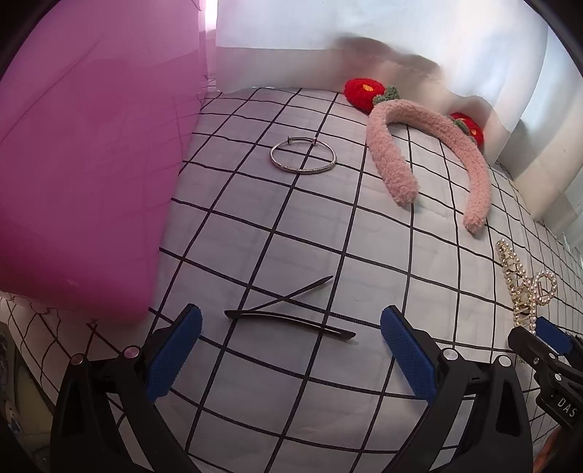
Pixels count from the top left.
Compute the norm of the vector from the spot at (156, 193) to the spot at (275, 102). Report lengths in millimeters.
172 millimeters
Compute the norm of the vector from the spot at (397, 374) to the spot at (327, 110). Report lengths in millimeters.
254 millimeters
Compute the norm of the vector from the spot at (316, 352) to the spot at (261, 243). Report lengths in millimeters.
74 millimeters
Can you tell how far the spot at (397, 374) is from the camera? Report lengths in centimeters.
10.4 centimeters
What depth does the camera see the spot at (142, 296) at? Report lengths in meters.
0.107 meters
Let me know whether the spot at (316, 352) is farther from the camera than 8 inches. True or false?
false
